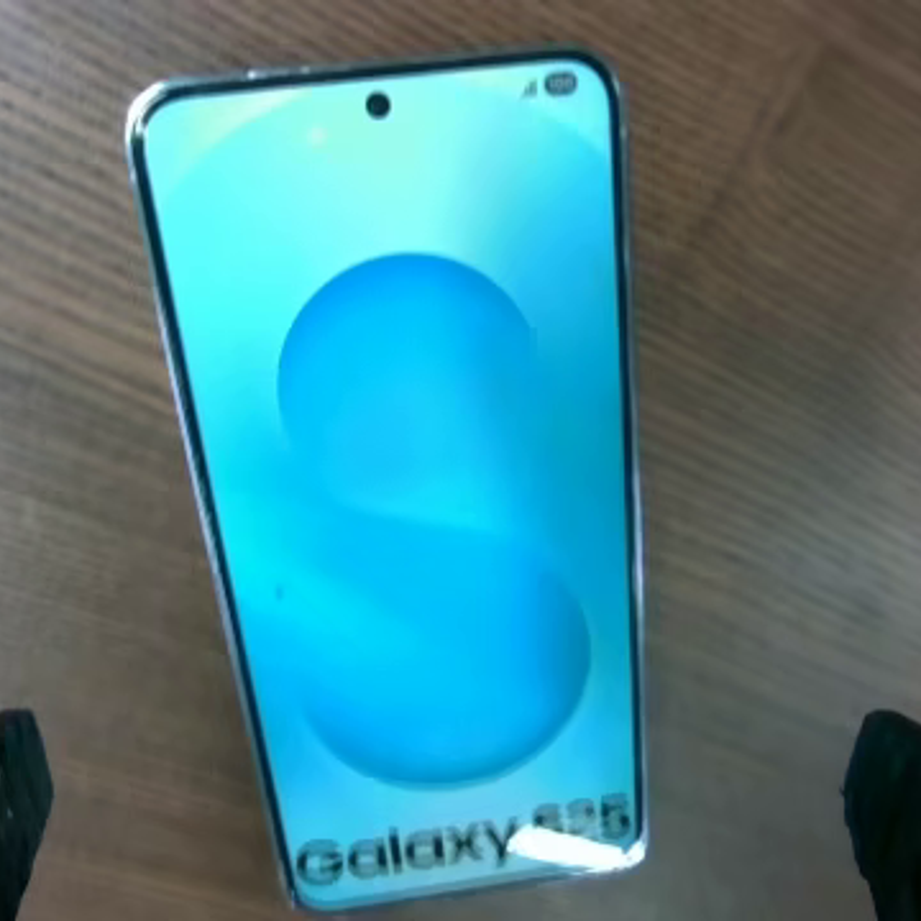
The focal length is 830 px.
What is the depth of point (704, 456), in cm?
14.8
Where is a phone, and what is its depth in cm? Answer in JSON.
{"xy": [385, 200], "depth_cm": 12.0}
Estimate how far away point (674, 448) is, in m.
0.147
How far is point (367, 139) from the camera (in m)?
0.117
